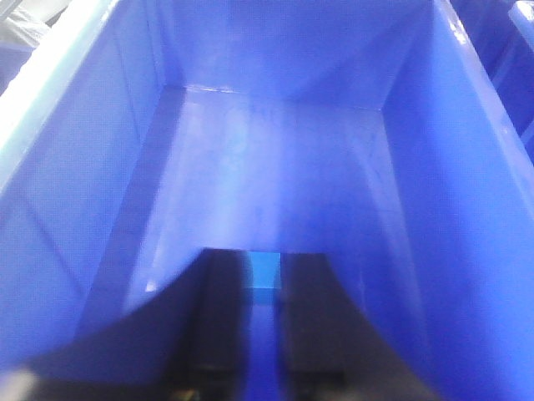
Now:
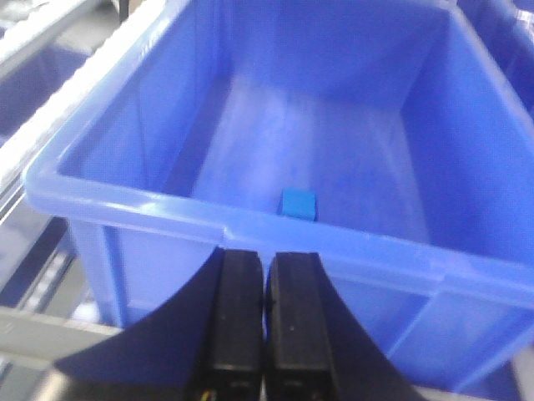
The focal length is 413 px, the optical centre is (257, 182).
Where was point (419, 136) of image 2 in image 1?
[402, 150]
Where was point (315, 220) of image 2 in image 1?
hidden
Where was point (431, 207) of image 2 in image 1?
[419, 246]
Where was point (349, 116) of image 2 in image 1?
[322, 124]
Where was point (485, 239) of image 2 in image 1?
[484, 318]
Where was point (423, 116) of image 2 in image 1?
[406, 126]
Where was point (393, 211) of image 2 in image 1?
[376, 251]
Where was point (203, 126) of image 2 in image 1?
[150, 159]
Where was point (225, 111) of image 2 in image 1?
[178, 134]
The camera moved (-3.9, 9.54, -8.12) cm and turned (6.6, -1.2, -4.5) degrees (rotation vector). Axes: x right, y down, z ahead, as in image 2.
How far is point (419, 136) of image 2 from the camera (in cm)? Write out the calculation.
Match in image 1: (402, 150)
Lens distortion: small
Corrected for the turn = (402, 150) rotated by (-6.6, 1.2, 4.5) degrees = (412, 209)
Shift in y = 209 - 136 = 73 px
Pixels from centre = 209 - 182 = 27 px
Depth = (focal length * move down - pixels from centre * move ahead) / shift = (413 * 9.54 - 27 * (-8.12)) / 73 = (3940.02 - (-219.24)) / 73 = 4159.26 / 73 = 57.0 cm
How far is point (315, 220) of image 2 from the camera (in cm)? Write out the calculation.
Match in image 1: hidden, so can't triangulate
Depth: about 43.8 cm
